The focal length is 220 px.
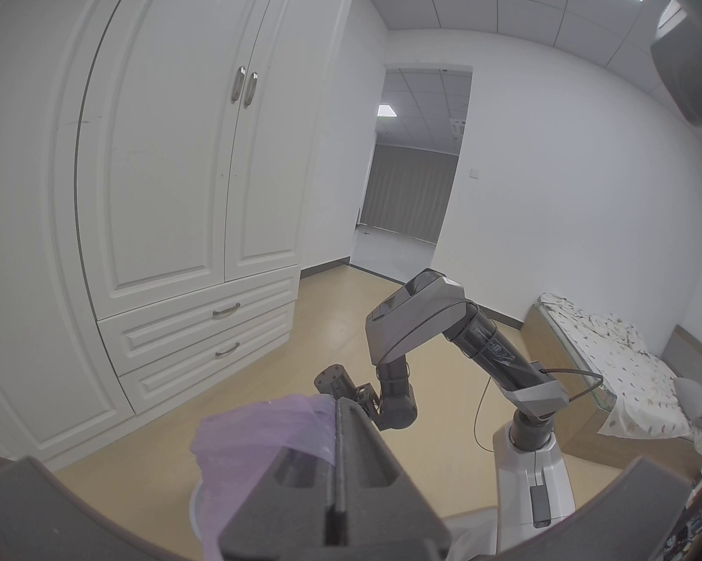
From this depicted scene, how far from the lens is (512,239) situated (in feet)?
6.003

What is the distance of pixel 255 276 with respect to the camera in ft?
2.574

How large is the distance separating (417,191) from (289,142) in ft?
17.790

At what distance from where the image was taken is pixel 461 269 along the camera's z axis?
6.948 feet

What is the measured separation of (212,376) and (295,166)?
87.5 centimetres

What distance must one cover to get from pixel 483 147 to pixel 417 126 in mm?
3739

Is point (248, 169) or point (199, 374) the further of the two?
point (199, 374)

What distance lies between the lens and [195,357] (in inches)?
24.83

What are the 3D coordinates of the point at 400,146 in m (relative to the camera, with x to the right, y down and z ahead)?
(1.418, -3.699, 5.621)

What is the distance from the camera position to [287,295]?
39.34 inches

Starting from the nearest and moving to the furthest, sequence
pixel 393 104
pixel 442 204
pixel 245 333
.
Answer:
1. pixel 245 333
2. pixel 393 104
3. pixel 442 204

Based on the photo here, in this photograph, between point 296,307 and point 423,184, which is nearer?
point 296,307

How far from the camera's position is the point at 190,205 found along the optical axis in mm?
481

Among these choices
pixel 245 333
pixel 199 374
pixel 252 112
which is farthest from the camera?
pixel 245 333

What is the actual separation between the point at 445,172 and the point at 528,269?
14.081 ft

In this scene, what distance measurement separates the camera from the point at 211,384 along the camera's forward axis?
2.404ft

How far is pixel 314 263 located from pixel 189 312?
1.611 meters

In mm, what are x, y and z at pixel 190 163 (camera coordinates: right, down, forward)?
(-395, -298, 440)

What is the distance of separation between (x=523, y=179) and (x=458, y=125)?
3.193m

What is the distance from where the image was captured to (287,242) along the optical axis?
88.3 centimetres

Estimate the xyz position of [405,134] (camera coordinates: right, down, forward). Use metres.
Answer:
(1.508, -3.933, 5.369)

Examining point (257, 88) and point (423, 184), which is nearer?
point (257, 88)

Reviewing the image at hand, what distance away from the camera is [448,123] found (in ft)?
12.837
